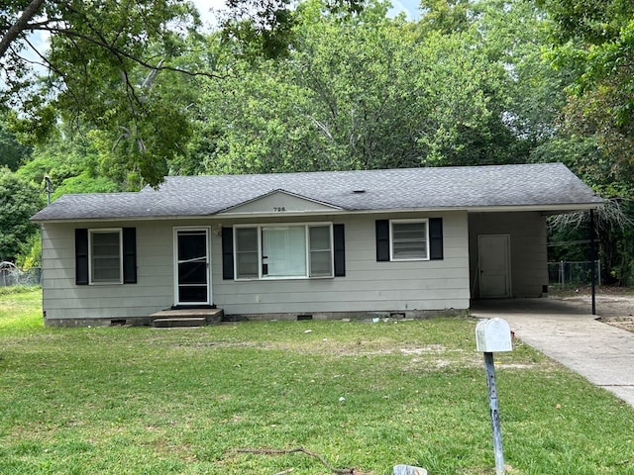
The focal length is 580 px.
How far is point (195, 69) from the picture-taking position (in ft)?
90.3

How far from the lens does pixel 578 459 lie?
4148 millimetres

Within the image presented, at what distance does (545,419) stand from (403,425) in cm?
132

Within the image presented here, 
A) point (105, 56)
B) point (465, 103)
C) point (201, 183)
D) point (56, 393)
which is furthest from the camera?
point (465, 103)

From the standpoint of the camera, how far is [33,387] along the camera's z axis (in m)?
6.94

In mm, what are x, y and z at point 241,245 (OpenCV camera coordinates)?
(-1835, 204, 13969)

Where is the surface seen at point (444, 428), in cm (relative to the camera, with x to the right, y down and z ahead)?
(108, 162, 488)

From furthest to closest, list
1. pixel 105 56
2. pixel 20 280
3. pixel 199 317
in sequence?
1. pixel 20 280
2. pixel 199 317
3. pixel 105 56

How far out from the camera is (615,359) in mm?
8102

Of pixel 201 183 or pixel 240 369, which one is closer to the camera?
pixel 240 369

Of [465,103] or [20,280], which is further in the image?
[20,280]

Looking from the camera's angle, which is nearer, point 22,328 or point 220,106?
point 22,328

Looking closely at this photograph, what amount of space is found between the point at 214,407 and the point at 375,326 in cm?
700

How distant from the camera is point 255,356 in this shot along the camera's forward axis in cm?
880

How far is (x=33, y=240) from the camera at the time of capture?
31.8 meters

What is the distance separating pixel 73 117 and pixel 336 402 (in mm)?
8869

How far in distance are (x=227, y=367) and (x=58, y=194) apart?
32575 mm

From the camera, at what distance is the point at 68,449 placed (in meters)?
4.53

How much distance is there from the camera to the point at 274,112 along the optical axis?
70.9 ft

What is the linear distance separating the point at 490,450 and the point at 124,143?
78.7 ft

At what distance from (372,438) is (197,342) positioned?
6.47m

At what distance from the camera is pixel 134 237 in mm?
13930

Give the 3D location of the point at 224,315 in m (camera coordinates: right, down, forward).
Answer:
(-2.22, 1.86, 13.81)
